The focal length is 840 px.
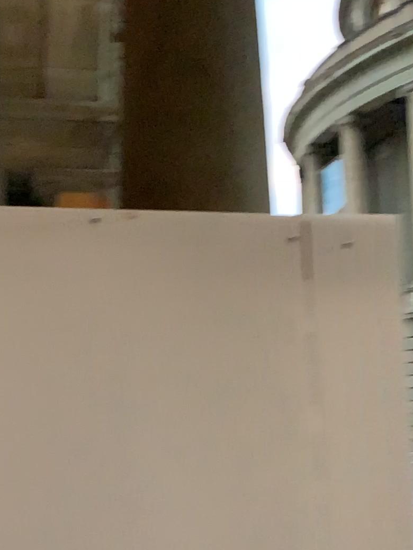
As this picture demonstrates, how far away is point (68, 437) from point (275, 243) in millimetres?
581

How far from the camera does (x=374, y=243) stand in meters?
1.82

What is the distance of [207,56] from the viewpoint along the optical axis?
1.96 m

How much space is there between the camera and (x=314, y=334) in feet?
5.78

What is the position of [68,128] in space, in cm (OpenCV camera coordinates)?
(-81, -86, 491)

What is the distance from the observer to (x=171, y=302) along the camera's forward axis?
1.70m

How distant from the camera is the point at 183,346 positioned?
1.69 metres

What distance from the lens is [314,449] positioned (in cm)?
172

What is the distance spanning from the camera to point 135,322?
66.1 inches

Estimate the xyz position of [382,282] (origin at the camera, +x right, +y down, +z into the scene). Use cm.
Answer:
(37, 2, 181)

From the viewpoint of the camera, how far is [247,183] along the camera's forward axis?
195 centimetres

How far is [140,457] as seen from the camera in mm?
1633

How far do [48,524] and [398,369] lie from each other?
79cm

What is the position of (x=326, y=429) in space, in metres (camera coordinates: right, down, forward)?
(0.24, 0.31, 1.73)
